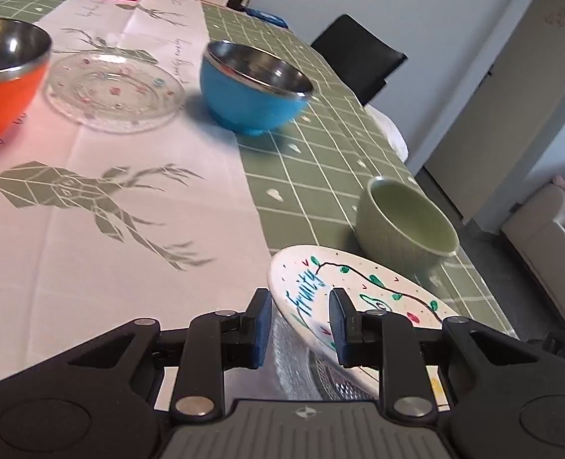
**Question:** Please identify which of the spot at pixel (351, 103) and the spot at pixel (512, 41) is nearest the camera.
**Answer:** the spot at pixel (351, 103)

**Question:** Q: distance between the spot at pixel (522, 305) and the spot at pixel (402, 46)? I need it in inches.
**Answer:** approximately 70.8 in

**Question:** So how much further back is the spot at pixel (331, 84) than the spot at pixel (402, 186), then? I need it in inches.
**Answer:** approximately 14.4 in

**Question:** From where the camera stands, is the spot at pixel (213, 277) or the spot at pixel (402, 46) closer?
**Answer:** the spot at pixel (213, 277)

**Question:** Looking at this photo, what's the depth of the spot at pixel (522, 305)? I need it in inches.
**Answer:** approximately 79.3 in

